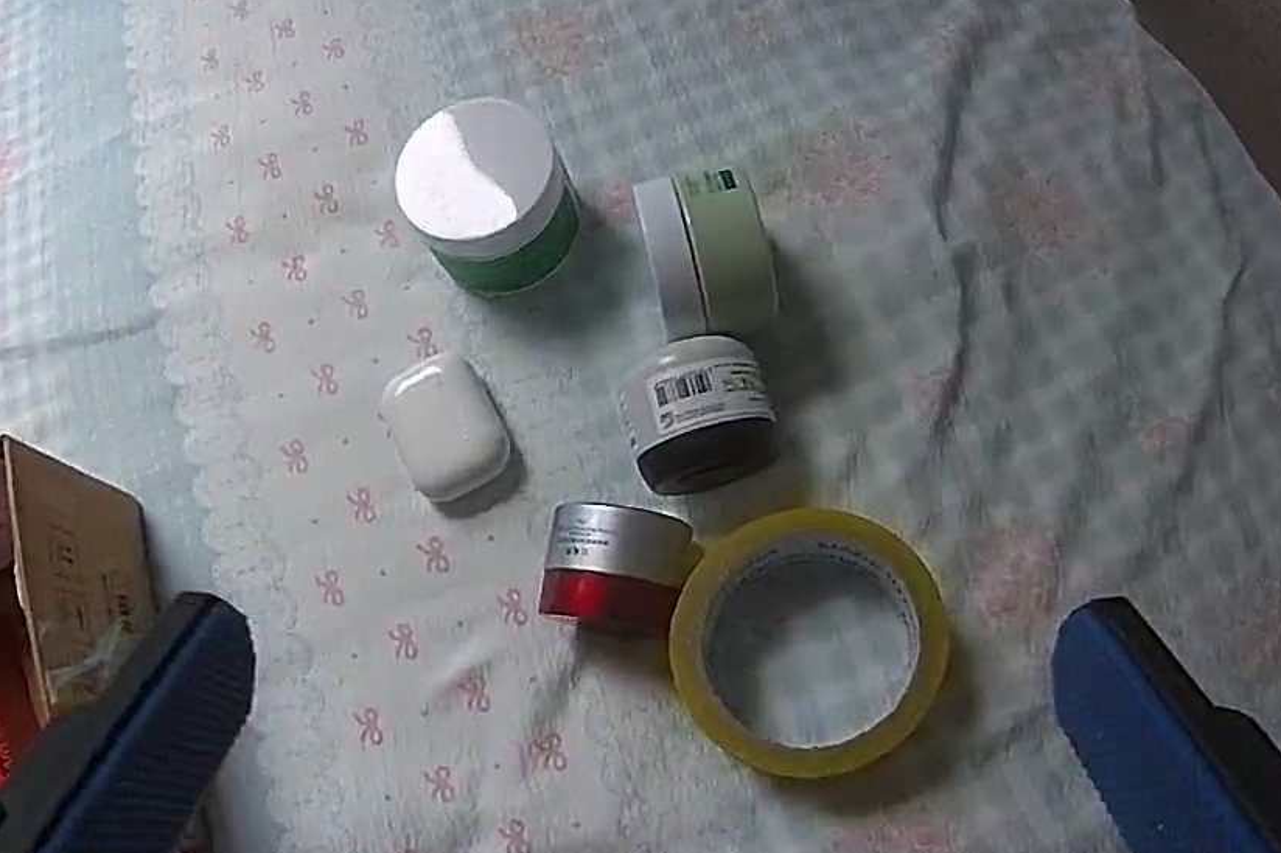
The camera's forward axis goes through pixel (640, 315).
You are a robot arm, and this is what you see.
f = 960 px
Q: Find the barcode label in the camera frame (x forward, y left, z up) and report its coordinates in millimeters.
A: 335, -20, -28
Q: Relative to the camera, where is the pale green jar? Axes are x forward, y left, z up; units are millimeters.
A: 341, -25, 30
